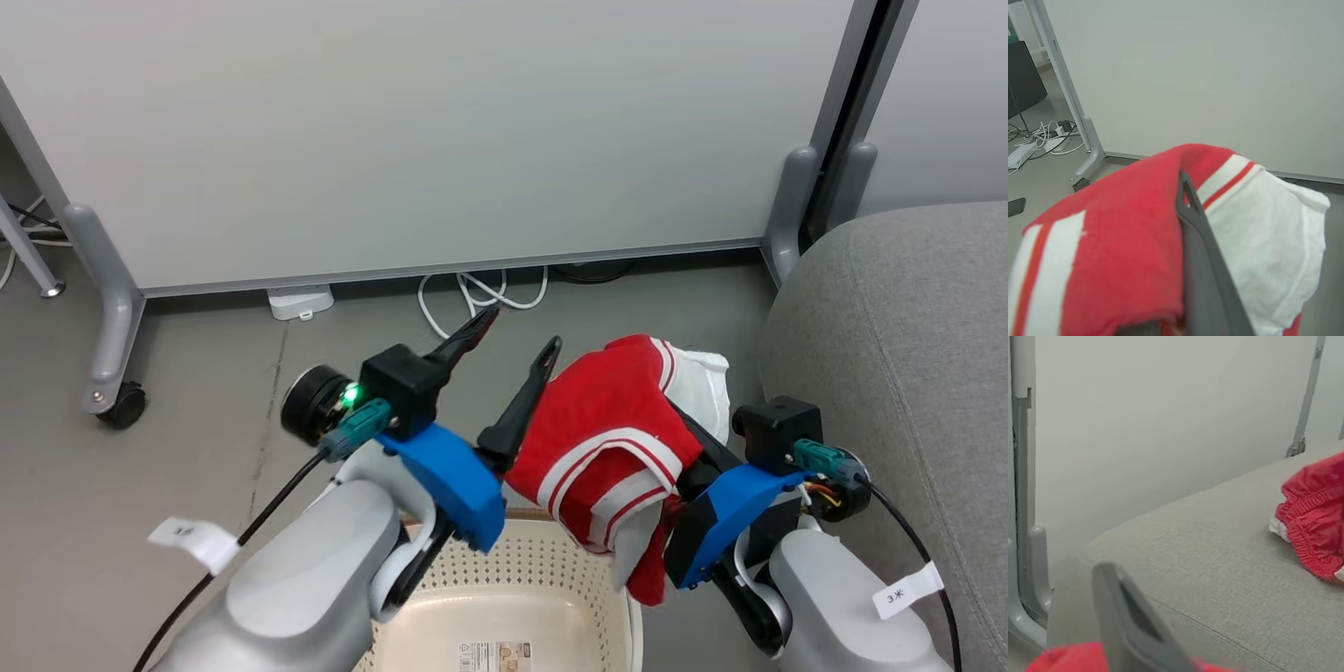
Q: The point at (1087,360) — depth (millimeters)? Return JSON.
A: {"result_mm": 839}
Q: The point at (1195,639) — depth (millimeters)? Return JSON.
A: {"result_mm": 490}
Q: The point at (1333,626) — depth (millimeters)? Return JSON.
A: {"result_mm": 481}
